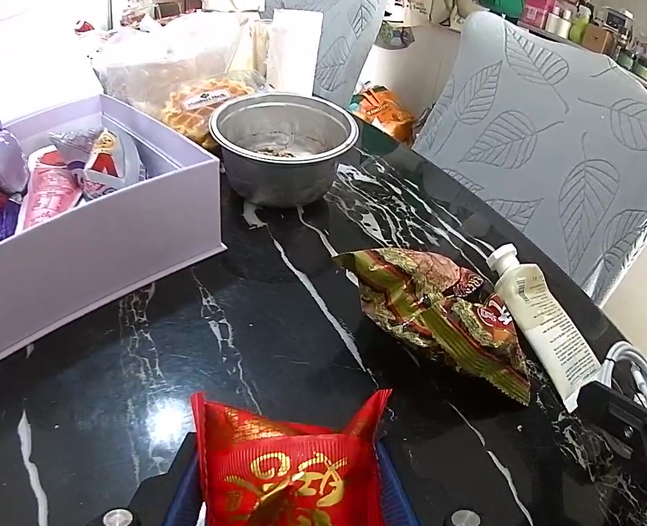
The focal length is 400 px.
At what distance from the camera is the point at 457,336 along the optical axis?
138 mm

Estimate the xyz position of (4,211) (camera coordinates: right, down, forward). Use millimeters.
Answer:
(-218, -49, 208)

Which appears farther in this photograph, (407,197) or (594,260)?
(594,260)

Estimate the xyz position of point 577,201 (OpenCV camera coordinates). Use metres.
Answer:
(0.341, -0.099, 0.450)

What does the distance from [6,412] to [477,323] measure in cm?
20.3

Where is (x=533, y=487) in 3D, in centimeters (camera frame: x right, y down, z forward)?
(9.7, 9.2, 13.6)

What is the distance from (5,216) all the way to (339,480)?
0.269 metres

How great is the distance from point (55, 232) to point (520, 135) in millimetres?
584

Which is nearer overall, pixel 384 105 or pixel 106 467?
pixel 106 467

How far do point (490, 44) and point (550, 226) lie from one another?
0.317 meters

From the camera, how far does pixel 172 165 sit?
0.233 metres

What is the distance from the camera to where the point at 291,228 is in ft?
0.828

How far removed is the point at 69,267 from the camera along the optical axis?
0.156 m

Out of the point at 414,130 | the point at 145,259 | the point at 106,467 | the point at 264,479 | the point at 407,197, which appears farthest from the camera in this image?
the point at 414,130

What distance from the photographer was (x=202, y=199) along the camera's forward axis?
197 mm

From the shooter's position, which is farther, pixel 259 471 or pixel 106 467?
pixel 106 467

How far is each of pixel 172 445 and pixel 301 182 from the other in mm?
169

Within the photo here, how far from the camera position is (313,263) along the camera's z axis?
228mm

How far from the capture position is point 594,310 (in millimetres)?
248

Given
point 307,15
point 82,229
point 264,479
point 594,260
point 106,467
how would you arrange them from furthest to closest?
1. point 594,260
2. point 307,15
3. point 82,229
4. point 106,467
5. point 264,479

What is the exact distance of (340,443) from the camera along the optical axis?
93mm

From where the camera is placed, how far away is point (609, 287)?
1.380 feet

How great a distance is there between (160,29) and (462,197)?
1.140 ft
